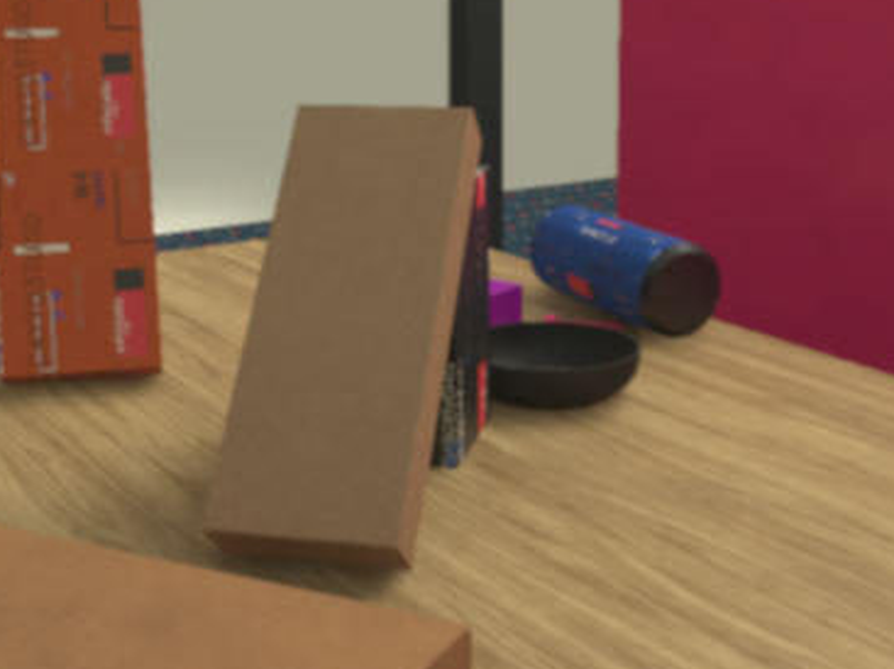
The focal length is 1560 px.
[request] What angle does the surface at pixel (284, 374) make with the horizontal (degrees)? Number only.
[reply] 49
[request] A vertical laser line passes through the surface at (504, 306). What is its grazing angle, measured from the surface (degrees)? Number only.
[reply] 1
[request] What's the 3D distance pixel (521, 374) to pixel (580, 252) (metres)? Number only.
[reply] 0.193
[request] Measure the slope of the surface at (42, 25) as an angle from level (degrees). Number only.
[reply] 66
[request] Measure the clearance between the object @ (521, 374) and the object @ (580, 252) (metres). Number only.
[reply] 0.056
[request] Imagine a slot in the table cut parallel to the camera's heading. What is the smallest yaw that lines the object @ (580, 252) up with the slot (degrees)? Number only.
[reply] 25
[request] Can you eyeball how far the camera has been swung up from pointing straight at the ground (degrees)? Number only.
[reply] 75
